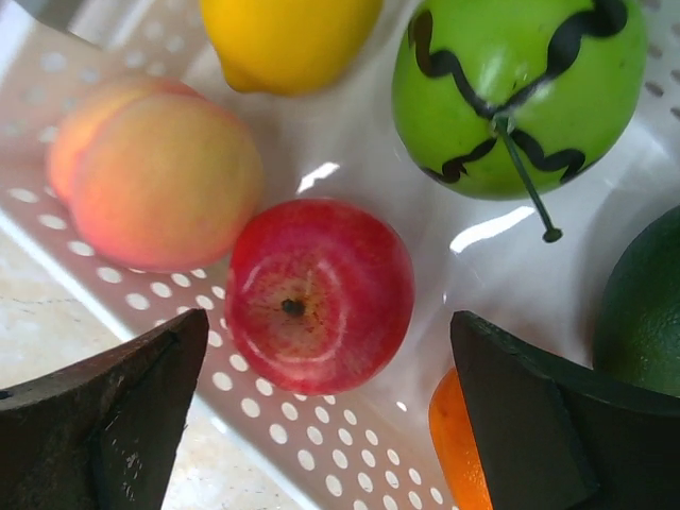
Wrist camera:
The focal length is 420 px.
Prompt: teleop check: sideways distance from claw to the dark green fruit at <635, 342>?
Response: right: 11.9 centimetres

